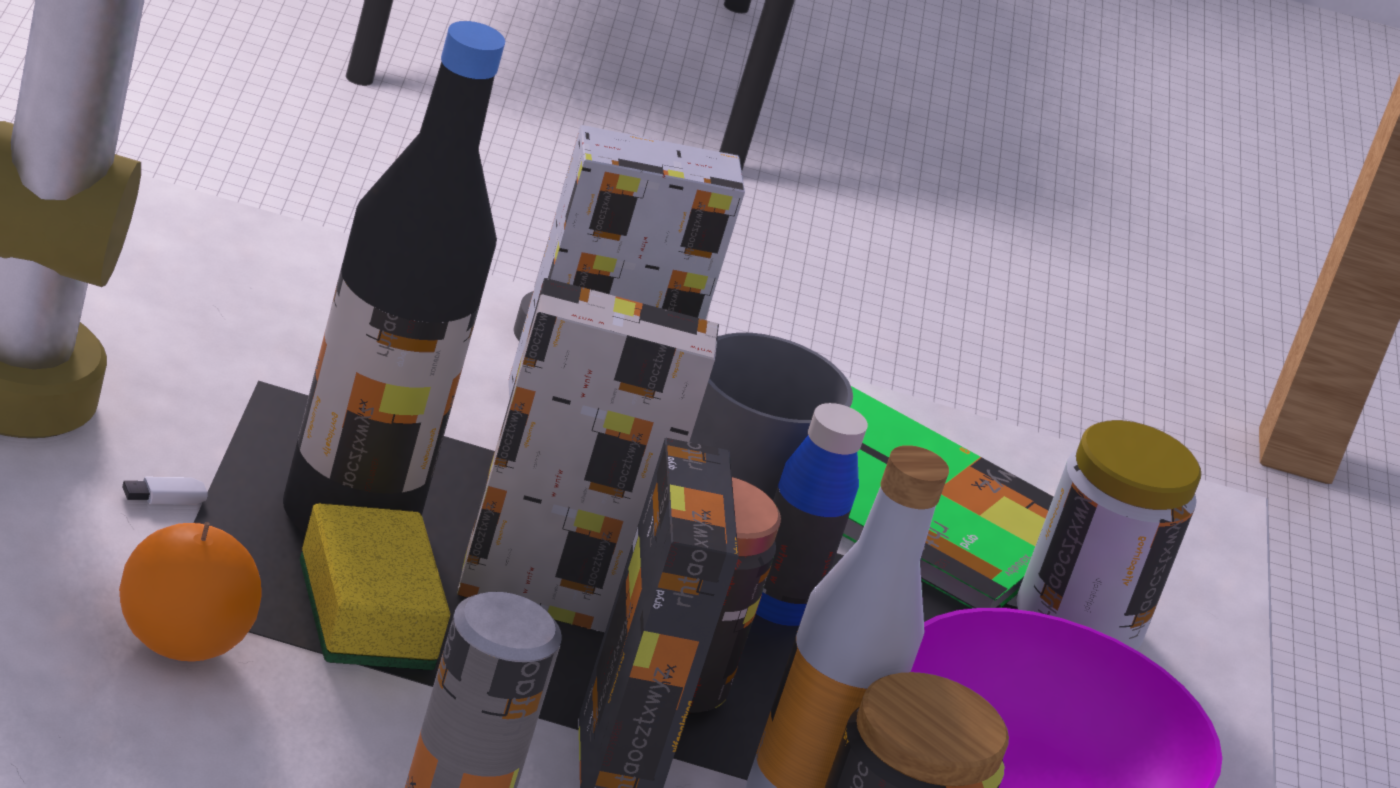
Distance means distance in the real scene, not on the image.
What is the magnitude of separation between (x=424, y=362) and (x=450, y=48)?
0.174 metres

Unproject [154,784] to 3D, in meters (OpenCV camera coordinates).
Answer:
(-0.267, 0.191, 1.992)

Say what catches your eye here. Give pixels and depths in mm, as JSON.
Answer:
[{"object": "bottle", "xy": [812, 510], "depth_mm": 2214}, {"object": "jar", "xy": [920, 737], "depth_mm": 1967}]

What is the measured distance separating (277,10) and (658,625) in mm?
2245

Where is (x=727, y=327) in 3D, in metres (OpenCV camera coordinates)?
(0.026, -0.063, 3.830)

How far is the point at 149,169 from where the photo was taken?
12.450 ft

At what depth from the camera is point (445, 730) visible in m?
1.960

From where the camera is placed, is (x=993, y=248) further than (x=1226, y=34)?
No

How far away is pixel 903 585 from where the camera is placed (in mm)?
2000

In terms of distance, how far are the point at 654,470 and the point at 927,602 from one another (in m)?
0.238

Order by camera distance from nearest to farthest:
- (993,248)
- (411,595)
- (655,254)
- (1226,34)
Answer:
(411,595)
(655,254)
(993,248)
(1226,34)

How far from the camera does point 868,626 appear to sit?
2.001 meters

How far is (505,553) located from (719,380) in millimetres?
193

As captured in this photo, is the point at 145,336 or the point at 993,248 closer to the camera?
the point at 145,336

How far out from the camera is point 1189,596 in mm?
2393

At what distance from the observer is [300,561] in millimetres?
2180

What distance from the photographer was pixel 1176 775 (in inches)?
86.14

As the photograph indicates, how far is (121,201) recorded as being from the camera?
215.8cm
